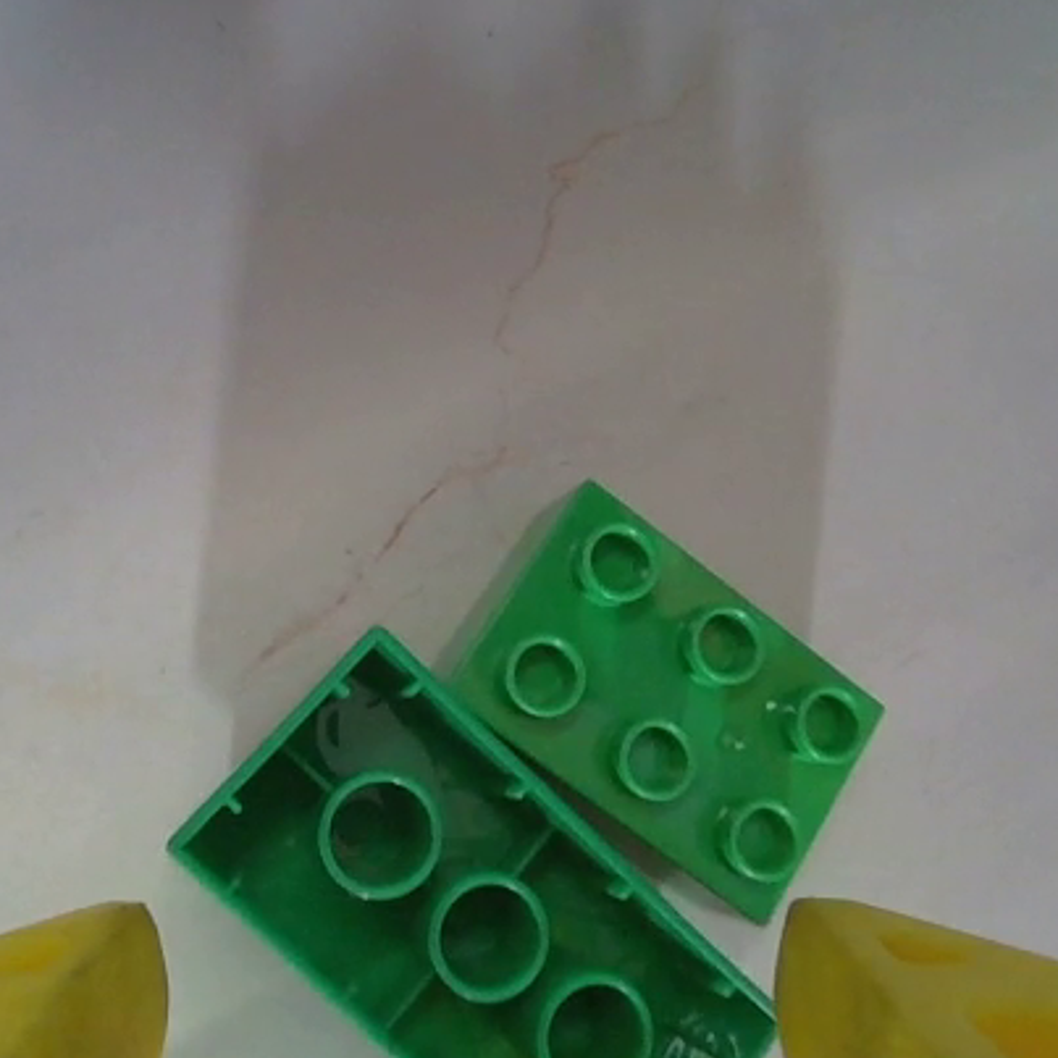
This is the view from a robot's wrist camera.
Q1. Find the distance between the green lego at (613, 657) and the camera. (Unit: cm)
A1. 12.0 cm

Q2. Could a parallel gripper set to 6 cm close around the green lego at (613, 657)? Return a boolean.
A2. true

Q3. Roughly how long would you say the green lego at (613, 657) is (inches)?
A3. 1.9 in

